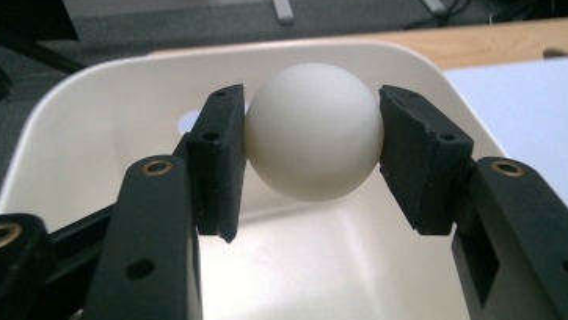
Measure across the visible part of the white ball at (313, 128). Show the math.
Actual span ≈ 4.6 cm
Edge pixels: (313, 63), (313, 200)
Span in pixels = 200 - 63 = 137 px
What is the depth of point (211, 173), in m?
0.08
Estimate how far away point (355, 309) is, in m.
0.23
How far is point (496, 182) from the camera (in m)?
0.07
